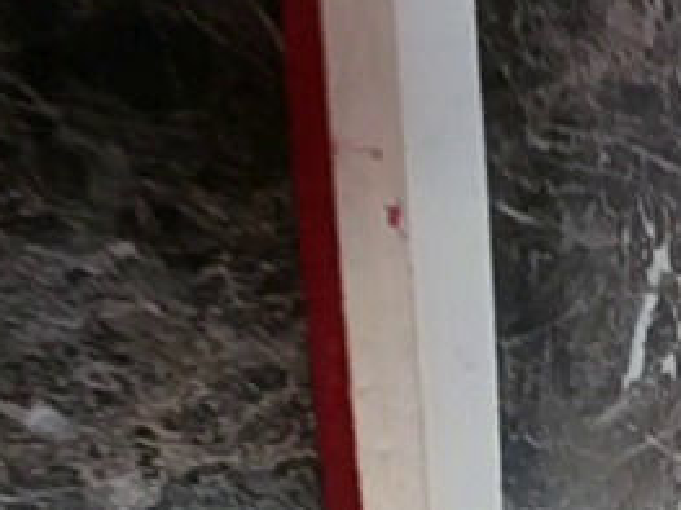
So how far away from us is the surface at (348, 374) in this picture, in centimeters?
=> 17.2 centimeters
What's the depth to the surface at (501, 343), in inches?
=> 8.2 inches
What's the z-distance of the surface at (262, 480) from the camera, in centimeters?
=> 18.7 centimeters
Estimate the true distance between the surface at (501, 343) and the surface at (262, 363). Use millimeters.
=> 59 millimeters
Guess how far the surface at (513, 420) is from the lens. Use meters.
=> 0.212 meters
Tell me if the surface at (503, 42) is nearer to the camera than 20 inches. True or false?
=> true
